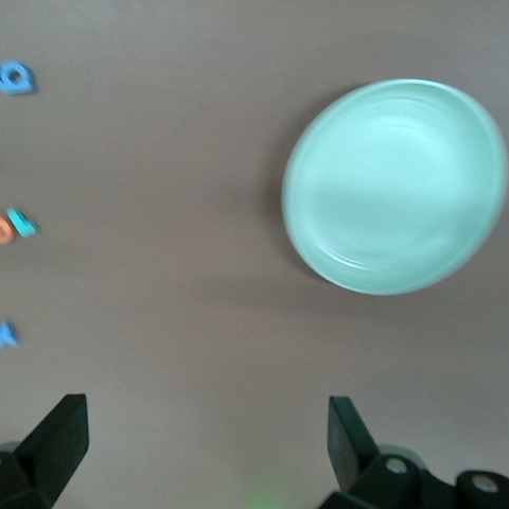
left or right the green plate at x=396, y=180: right
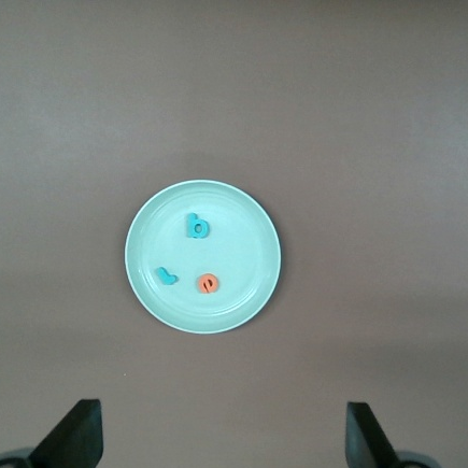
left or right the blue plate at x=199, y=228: left
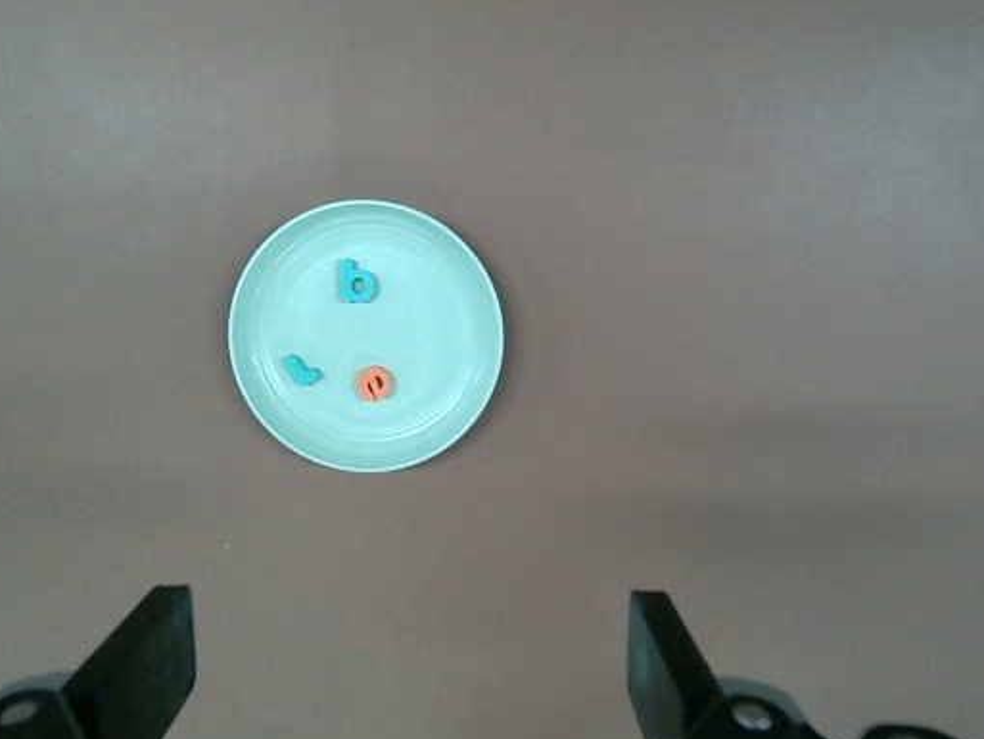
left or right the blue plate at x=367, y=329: left
